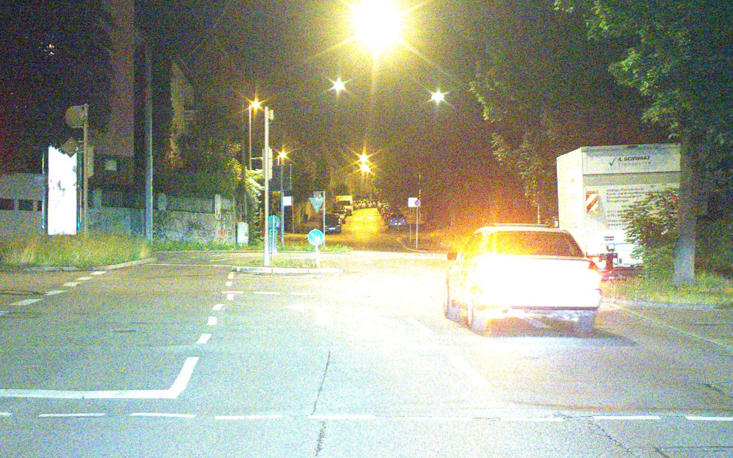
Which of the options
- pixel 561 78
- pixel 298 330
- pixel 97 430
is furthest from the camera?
pixel 561 78

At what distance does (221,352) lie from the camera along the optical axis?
664 inches

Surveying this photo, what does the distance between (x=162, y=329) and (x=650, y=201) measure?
47.5 feet

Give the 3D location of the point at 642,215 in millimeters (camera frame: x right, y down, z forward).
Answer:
(5388, -264, 29380)

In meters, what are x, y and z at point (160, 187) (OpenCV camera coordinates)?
(-9.41, -1.87, 68.88)

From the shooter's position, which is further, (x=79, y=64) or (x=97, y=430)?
(x=79, y=64)

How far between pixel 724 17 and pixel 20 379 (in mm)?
16262

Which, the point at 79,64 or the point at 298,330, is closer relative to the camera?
the point at 298,330

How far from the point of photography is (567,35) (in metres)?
42.9

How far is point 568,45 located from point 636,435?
3220cm

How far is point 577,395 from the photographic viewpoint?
13303mm

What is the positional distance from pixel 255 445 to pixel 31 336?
9.16 m

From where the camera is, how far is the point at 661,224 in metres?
29.2

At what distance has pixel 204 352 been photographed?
55.1 ft

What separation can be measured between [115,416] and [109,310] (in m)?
11.7

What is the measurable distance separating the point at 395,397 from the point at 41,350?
17.8ft

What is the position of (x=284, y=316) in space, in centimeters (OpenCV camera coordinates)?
(-124, 130, 2266)

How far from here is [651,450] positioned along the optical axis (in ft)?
32.7

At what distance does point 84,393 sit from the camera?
13.0 meters

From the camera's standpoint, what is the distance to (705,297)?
25236mm

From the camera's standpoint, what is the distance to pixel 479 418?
11.6 metres

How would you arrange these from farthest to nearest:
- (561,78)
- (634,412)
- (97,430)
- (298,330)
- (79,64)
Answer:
(79,64) → (561,78) → (298,330) → (634,412) → (97,430)

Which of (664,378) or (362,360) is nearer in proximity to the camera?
(664,378)
